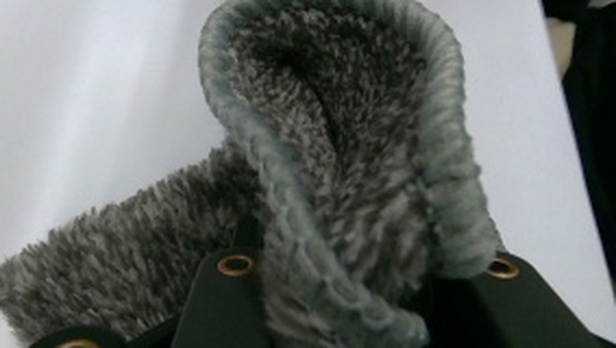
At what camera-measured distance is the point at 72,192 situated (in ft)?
0.61

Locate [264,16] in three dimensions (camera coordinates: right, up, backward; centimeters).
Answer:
(-0.9, 3.2, -9.5)

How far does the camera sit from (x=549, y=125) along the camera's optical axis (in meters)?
0.22

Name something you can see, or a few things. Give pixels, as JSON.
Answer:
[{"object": "folded cloth", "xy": [347, 135]}]

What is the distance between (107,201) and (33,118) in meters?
0.05

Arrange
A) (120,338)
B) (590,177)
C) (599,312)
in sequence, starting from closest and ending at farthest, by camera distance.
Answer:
1. (120,338)
2. (599,312)
3. (590,177)

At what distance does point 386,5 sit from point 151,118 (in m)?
0.14

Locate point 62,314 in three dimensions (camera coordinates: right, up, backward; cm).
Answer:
(-6.6, -3.8, -12.6)

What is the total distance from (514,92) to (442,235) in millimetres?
177

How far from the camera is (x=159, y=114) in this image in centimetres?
20.5

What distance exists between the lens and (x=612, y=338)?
7.11 inches

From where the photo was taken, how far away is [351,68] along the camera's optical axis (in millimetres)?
95

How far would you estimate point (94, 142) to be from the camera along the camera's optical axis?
0.648 feet

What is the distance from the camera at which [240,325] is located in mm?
65

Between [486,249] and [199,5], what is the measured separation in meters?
0.20

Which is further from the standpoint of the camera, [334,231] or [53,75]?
[53,75]

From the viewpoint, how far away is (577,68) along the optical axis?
1.119 ft

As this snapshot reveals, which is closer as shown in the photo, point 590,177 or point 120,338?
point 120,338
